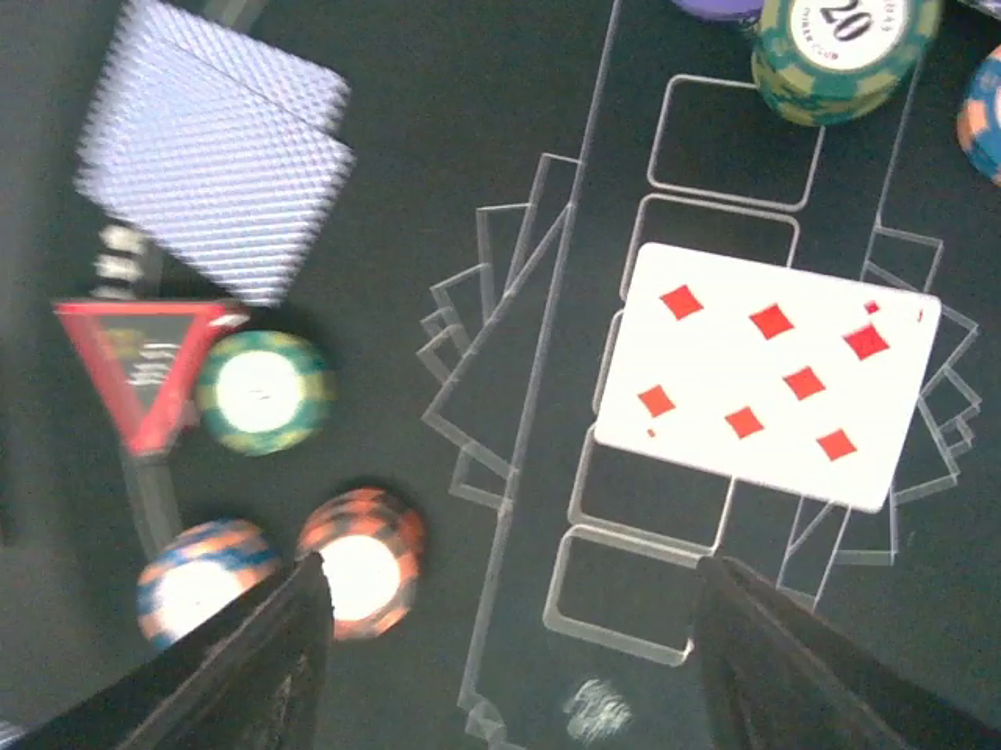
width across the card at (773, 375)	8.5 centimetres
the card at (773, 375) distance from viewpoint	17.9 centimetres
